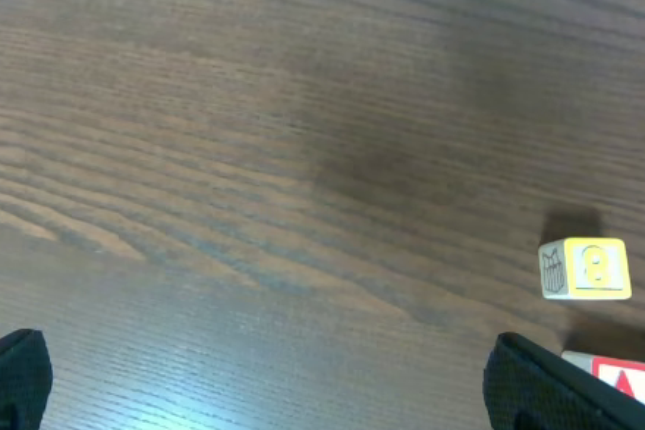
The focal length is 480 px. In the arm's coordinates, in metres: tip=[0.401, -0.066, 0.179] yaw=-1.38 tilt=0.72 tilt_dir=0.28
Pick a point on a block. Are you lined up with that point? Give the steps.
Block: at (584, 261)
Where the gripper would land if it went straight down: (286, 332)
Offset right in the picture: about 0.151 m
Offset up in the picture: about 0.035 m
Picture right, in the arm's axes = (cos(yaw), sin(yaw)) = (cos(-1.38), sin(-1.38)) = (0.190, -0.982)
Picture up, in the arm's axes = (-sin(yaw), cos(yaw)) = (0.982, 0.190)
Move = offset right * picture right + offset up * picture up = 0.151 * (0.190, -0.982) + 0.035 * (0.982, 0.190) = (0.063, -0.142) m
New position = tip + move = (0.401, -0.066) + (0.063, -0.142) = (0.464, -0.208) m
Distance to move = sqrt(0.063^2 + (-0.142)^2) = 0.155 m
Lined up (within 0.02 m)? 0.155 >= 0.02, so no
